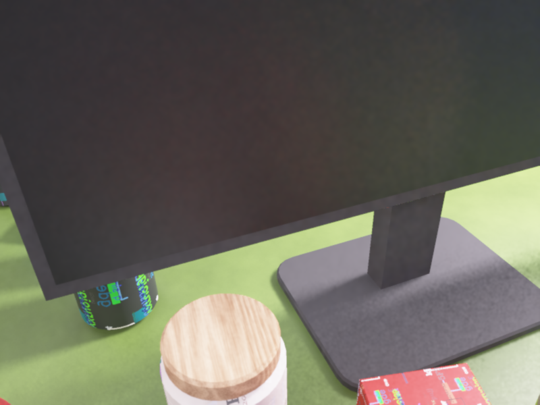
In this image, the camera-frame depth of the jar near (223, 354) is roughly 10.5 in.
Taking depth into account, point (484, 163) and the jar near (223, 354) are 11.0 in apart.
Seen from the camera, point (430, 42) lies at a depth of 13.2 in.
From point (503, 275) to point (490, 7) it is 10.2 in.
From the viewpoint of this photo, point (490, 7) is 13.3 in away.
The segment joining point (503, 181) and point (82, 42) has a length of 22.0 in.
